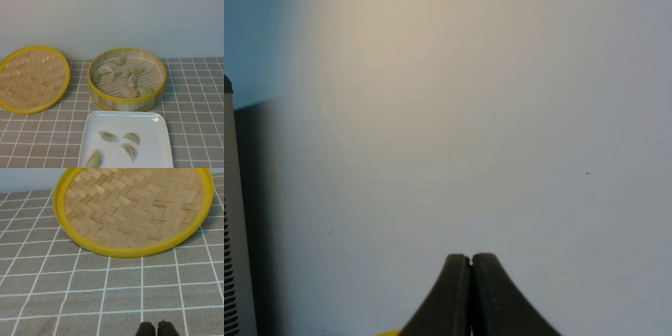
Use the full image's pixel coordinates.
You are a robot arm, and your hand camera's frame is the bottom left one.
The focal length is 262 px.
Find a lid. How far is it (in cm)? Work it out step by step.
Position in the image: (133, 211)
Opposite edges: (54, 212), (208, 212)
Size in pixels = 208 - 54 = 154 px
Actual size ≈ 24.0 cm
Depth = focal length × actual size / size in pixels = 262 × 24.0 / 154 = 40.8 cm
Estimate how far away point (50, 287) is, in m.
0.338
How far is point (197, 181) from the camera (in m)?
0.442
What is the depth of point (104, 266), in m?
0.363
